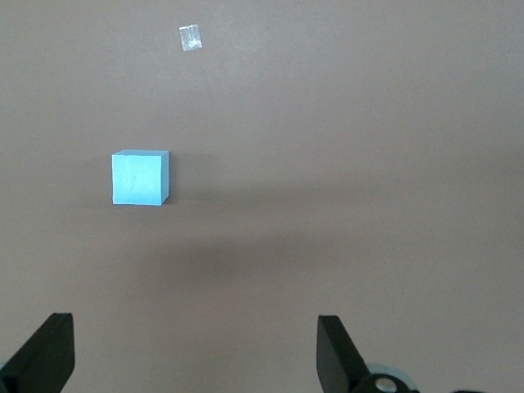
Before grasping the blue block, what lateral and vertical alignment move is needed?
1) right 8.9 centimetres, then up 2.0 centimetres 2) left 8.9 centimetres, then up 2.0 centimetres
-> 2) left 8.9 centimetres, then up 2.0 centimetres
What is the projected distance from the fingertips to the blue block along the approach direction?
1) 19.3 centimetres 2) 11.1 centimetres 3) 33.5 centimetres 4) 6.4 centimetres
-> 3) 33.5 centimetres
